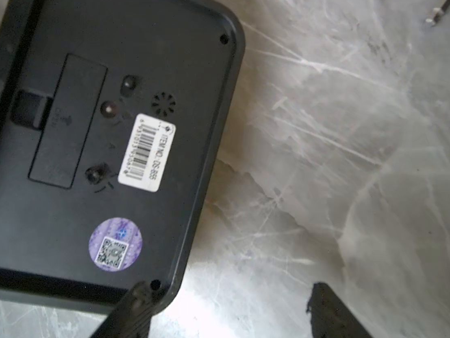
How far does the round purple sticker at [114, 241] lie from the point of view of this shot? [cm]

around 13.0 cm

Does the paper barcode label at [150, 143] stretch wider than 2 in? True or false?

false

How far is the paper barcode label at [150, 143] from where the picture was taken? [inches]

around 5.4 in

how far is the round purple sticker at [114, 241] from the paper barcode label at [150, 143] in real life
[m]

around 0.046 m

